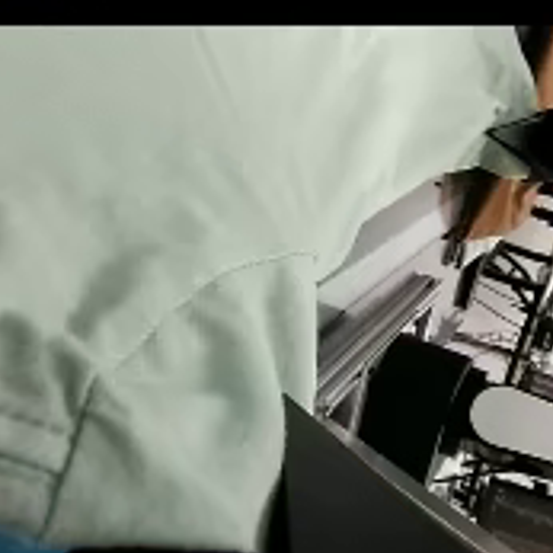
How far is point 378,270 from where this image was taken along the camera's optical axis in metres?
0.631

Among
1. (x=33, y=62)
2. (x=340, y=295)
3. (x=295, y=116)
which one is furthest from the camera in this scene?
(x=340, y=295)

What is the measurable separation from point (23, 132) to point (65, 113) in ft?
0.056

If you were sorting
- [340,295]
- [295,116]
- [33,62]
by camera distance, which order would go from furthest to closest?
[340,295] > [295,116] > [33,62]

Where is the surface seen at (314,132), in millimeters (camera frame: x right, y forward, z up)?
(21, 416, 77)

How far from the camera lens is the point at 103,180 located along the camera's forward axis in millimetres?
271

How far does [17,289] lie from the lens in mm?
237

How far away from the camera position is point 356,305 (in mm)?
620

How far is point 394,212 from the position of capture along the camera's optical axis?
2.102ft

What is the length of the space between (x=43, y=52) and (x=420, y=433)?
505mm

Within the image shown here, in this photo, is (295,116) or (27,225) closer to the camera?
(27,225)

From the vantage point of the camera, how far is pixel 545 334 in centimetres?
244.5

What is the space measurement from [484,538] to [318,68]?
0.935ft

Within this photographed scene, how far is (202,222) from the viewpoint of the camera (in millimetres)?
333

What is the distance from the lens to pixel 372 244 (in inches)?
23.69

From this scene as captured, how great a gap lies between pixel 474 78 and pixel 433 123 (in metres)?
0.074

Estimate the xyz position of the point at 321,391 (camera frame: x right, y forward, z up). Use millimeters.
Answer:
(33, 571, -86)

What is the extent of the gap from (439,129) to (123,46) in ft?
1.307

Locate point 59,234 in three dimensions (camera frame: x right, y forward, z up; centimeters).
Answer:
(-7.2, 25.6, 1.4)

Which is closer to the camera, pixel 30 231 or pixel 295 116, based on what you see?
pixel 30 231

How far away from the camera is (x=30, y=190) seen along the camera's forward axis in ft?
0.787

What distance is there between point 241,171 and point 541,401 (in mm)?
377
